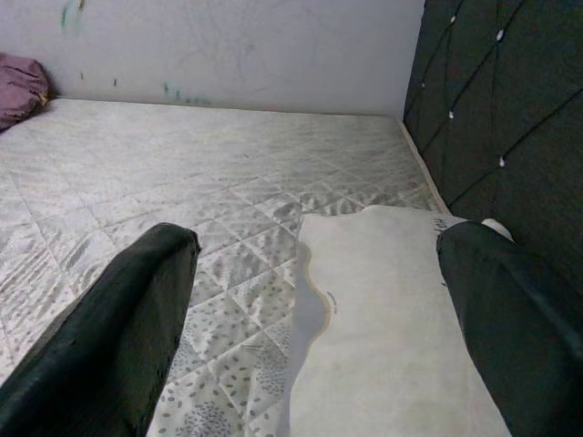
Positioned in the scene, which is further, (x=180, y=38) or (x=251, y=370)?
(x=180, y=38)

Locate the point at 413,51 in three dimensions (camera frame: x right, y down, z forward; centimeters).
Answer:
(37.9, -51.2, 115.8)

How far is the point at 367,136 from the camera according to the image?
1.131m

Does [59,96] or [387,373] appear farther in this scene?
[59,96]

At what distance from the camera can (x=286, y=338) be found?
0.546 meters

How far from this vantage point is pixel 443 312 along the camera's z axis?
0.366 meters

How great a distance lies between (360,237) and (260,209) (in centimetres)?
33.8

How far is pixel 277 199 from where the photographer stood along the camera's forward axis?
0.836m

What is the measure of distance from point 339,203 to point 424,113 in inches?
16.19

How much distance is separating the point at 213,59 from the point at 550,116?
1.051 meters

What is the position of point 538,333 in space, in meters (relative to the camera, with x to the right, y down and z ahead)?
(0.044, 0.021, 0.066)

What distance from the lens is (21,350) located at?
0.510 meters

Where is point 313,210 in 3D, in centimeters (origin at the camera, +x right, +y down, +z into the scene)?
(4.8, -1.0, 80.6)

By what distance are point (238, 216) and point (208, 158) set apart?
0.280 meters

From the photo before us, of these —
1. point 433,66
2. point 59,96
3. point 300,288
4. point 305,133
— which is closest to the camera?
point 300,288

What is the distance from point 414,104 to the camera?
1118mm

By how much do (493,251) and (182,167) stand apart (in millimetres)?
936

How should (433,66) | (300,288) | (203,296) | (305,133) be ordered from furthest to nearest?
(305,133) → (433,66) → (203,296) → (300,288)

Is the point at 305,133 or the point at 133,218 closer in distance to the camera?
the point at 133,218

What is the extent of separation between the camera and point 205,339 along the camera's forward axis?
0.537m

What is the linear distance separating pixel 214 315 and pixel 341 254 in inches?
8.88

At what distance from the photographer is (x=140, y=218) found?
30.22 inches

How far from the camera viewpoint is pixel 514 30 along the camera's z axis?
0.591m
